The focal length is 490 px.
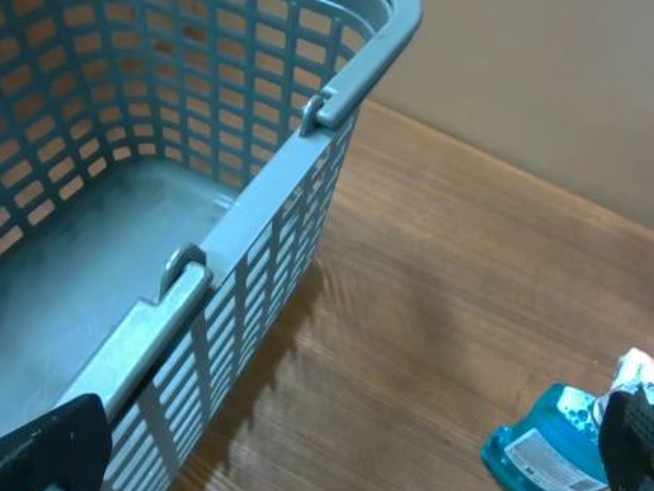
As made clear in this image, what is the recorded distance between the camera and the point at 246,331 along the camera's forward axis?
328 millimetres

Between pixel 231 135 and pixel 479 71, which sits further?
pixel 479 71

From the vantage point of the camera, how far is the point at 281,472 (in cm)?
38.6

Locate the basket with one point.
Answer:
[357,65]

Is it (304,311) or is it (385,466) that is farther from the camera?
(304,311)

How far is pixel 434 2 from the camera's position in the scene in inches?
22.75

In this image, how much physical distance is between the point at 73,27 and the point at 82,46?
1.8cm

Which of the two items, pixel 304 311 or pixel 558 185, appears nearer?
pixel 304 311

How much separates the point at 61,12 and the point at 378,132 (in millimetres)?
385

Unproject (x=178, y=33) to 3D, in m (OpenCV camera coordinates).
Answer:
(-0.121, -0.174, 0.411)

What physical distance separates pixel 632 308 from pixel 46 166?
60.1 centimetres

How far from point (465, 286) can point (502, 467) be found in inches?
7.44

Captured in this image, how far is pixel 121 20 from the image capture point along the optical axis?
0.415 metres

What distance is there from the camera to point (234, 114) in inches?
17.61

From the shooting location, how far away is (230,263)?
0.172m

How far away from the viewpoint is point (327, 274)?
507 mm

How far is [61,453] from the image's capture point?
0.083m

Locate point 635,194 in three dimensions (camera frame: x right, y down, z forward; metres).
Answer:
(0.392, -0.065, 0.595)
